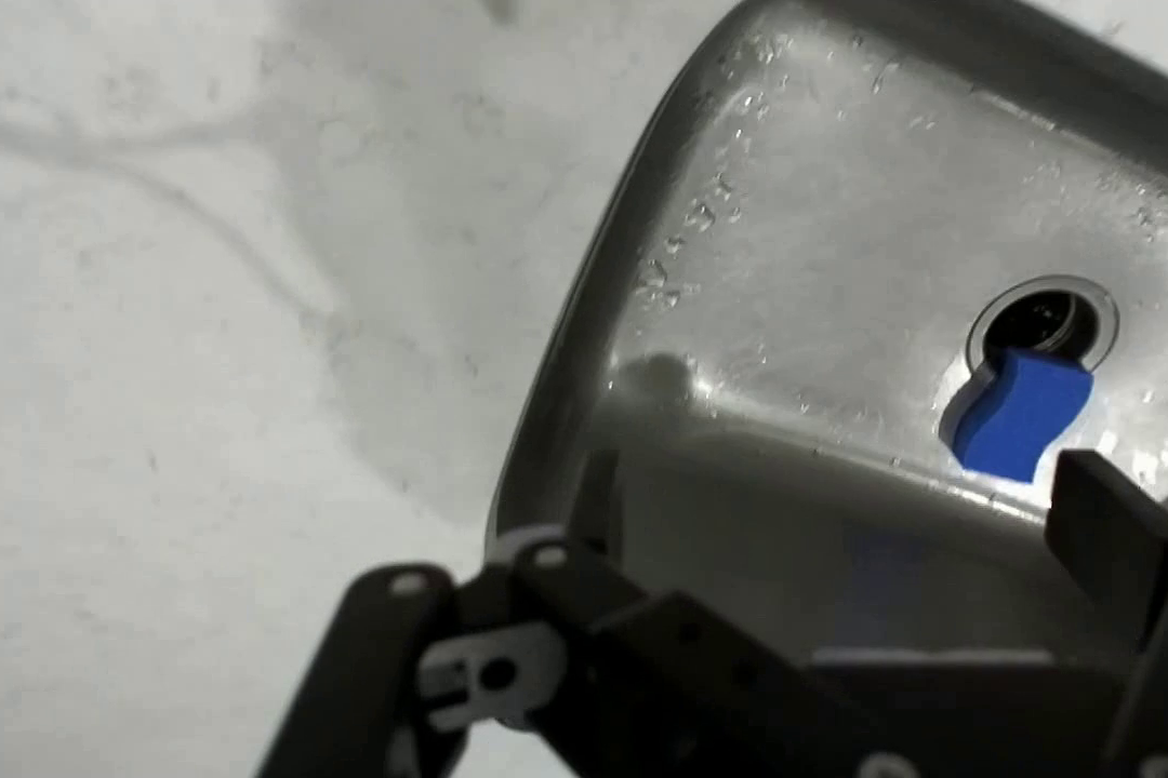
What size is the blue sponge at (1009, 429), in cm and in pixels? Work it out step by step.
Actual size ≈ 11.6 cm
Endpoints: (981, 472), (1057, 360)
Size in the image = √((1057 - 981)² + (472 - 360)²) = 135 px
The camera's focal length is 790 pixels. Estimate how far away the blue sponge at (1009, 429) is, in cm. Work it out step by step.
Depth = focal length × actual size / size in the image = 790 × 11.6 / 135 = 67.9 cm
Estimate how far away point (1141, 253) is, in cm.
59.9
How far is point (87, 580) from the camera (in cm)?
44.4
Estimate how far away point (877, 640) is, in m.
0.601
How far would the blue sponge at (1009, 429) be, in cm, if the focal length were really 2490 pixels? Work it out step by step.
Depth = focal length × actual size / size in the image = 2490 × 11.6 / 135 = 214.0 cm
